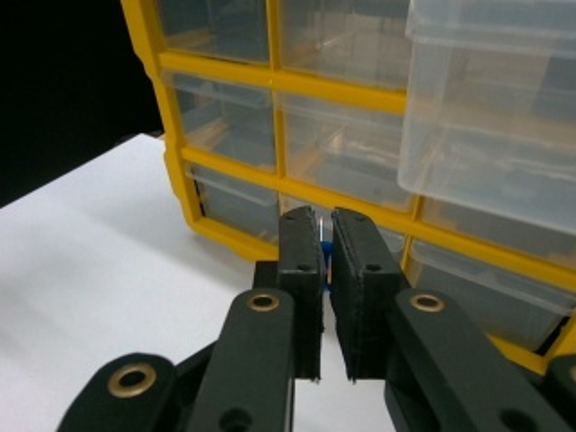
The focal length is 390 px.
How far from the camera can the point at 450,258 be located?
28.9 cm

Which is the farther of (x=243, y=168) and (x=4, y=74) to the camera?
(x=4, y=74)

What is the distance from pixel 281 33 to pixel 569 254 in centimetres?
23.9

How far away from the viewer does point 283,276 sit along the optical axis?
8.0 centimetres

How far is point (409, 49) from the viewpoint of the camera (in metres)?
0.23

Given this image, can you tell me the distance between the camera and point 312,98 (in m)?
0.28

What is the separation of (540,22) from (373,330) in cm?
9.3

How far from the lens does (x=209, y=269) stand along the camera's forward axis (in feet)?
1.42

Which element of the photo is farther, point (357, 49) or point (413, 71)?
point (357, 49)

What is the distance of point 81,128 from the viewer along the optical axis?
1249mm

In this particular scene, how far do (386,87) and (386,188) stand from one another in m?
0.08

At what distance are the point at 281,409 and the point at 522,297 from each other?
0.910ft

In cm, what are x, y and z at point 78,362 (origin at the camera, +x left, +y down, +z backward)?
(18.8, 13.1, -34.8)

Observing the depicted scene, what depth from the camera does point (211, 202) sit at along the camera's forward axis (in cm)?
43.9

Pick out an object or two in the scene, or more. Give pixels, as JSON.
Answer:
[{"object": "thin metal pin", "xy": [321, 236]}, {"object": "open drawer", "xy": [539, 135]}]

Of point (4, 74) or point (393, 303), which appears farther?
point (4, 74)

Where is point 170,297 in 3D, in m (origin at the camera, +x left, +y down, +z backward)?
(0.121, 0.084, -0.402)

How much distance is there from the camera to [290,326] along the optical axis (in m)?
0.07
